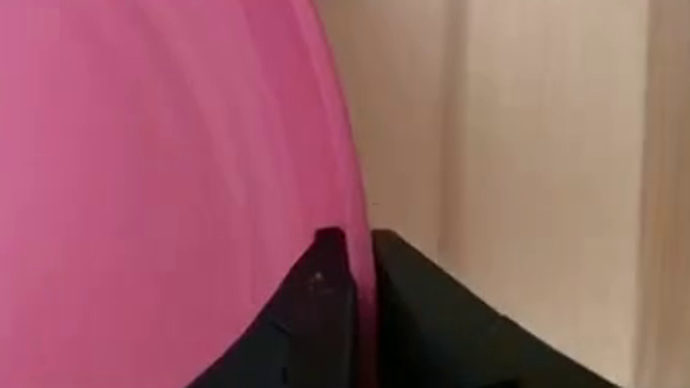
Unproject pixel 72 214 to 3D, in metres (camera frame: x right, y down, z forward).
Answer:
(-0.059, 0.004, 0.140)

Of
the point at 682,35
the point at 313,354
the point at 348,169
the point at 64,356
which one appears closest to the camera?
the point at 313,354

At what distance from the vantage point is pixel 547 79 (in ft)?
0.57

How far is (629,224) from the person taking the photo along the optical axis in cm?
17.4

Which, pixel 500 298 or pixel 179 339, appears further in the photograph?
pixel 500 298

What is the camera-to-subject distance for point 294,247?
0.12 metres

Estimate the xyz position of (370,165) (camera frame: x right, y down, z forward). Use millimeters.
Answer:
(7, -8, 184)

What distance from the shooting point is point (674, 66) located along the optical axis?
0.17 meters

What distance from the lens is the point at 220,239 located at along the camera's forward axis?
0.420ft

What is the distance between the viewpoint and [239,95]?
122 mm

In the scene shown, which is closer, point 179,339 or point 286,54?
point 286,54

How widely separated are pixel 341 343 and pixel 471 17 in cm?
12.7

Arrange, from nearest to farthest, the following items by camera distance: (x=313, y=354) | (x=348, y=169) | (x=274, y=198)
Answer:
(x=313, y=354), (x=348, y=169), (x=274, y=198)

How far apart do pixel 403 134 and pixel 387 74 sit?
1.7 cm

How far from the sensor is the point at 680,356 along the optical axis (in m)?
0.17

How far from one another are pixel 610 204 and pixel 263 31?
0.10m

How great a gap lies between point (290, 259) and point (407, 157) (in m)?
0.07

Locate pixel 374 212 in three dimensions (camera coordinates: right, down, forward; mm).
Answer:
(8, 5, 185)

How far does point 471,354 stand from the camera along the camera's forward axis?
6.8 centimetres

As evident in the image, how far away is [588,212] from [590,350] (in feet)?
0.12

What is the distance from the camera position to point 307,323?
0.243 feet

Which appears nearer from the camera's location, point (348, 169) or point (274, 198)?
point (348, 169)

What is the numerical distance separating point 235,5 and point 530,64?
0.287 ft
